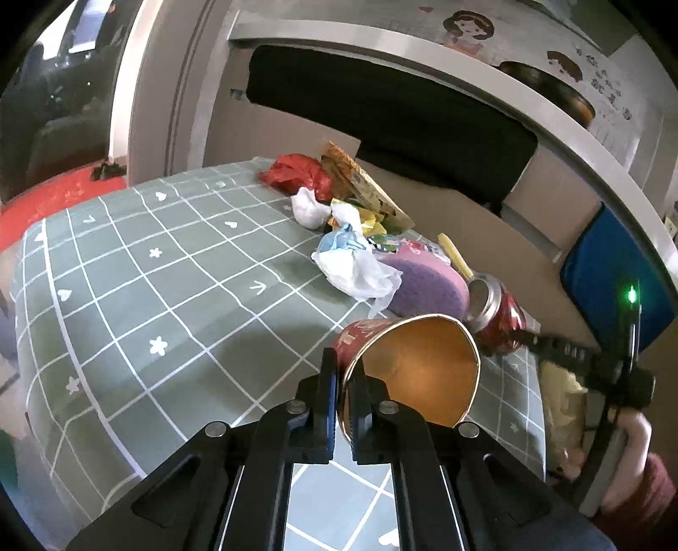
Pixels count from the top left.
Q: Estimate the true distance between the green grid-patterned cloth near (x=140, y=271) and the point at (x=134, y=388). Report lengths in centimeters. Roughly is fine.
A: I get 11 centimeters.
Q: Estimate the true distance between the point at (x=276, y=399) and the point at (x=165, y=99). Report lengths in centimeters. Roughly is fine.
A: I get 77 centimeters.
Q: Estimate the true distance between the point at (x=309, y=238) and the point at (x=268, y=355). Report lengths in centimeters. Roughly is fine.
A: I get 17 centimeters.
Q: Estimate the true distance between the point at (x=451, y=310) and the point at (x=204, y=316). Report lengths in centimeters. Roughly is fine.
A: I get 21 centimeters.
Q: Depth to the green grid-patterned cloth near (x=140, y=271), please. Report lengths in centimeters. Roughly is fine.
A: 17 centimeters.
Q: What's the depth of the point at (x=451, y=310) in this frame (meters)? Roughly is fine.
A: 0.22 meters from the camera.
